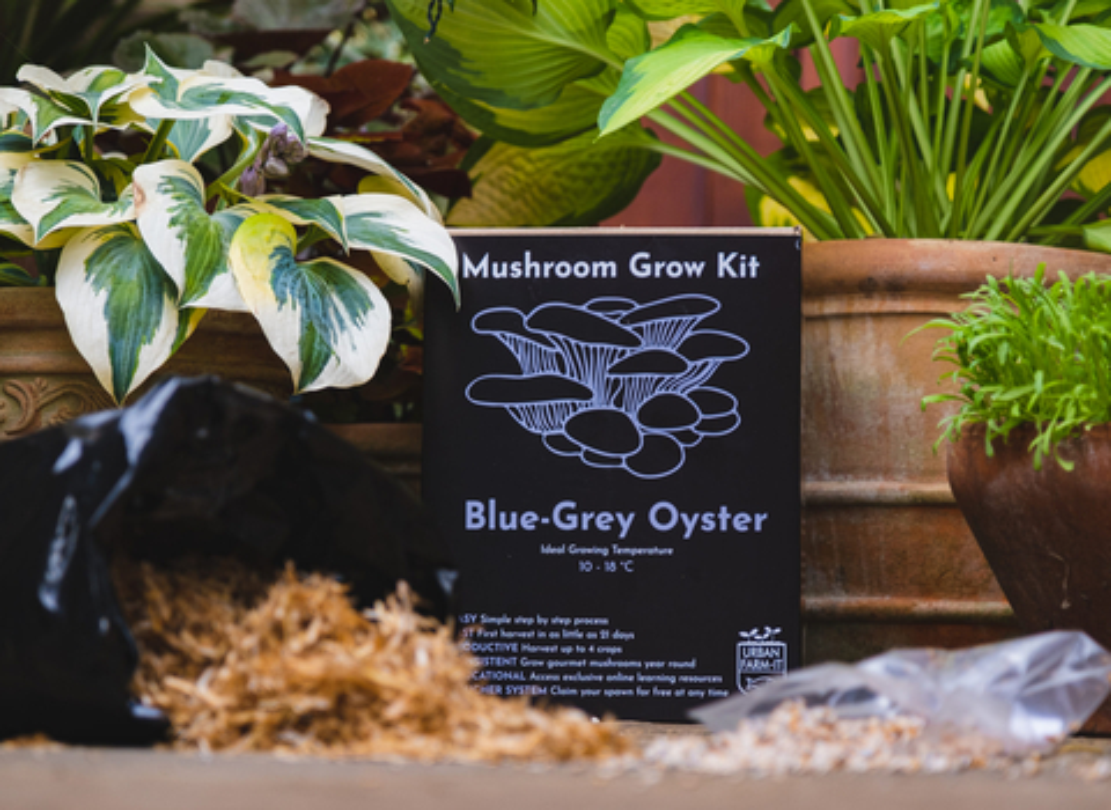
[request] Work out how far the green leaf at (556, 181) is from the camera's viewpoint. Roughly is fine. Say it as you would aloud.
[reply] ninety-one centimetres
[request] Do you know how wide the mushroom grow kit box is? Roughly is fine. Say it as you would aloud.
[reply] eighteen centimetres
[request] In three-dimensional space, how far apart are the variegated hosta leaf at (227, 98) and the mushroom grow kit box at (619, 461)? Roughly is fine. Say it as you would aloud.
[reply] twenty-five centimetres
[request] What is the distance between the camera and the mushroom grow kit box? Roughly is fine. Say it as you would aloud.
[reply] seventy-three centimetres
